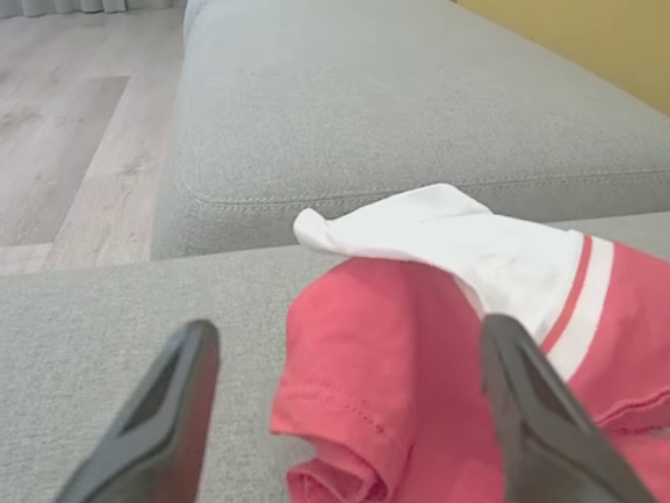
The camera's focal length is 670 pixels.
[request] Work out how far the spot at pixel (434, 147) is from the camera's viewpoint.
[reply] 24.6 in.
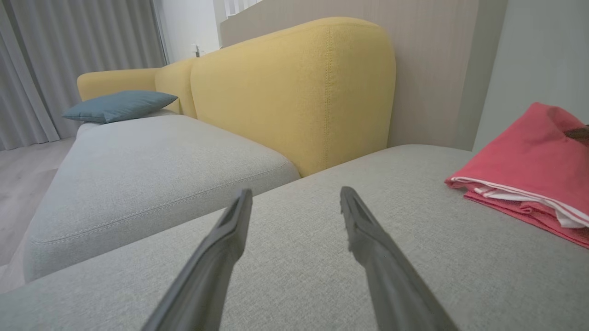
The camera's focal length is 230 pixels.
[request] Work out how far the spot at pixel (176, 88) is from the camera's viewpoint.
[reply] 61.2 in.
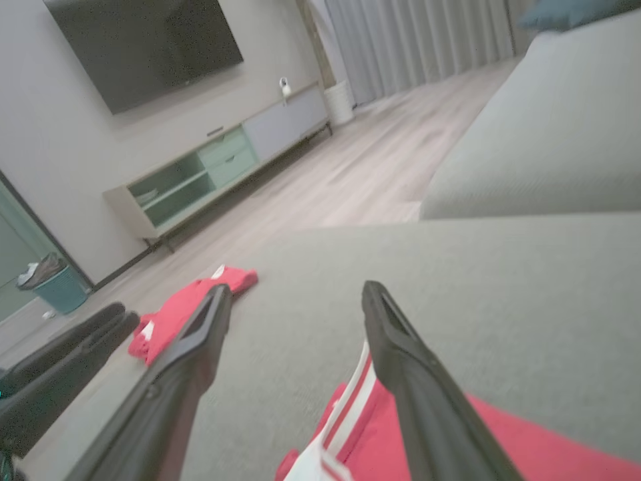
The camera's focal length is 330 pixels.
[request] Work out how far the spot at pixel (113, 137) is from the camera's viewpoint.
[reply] 84.3 in.
